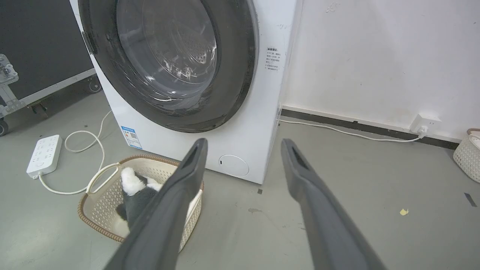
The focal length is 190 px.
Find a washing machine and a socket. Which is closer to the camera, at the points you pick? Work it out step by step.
Washing machine: pixel (189, 55), depth ≈ 51.4 cm
Socket: pixel (425, 120), depth ≈ 81.7 cm
Compare the depths: 51.4 < 81.7
Closer: washing machine
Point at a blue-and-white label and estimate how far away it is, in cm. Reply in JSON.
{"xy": [129, 131], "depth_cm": 74.0}
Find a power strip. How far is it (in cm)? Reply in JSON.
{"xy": [44, 160], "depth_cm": 72.9}
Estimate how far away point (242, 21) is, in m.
0.342
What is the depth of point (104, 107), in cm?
111.9
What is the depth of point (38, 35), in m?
0.849
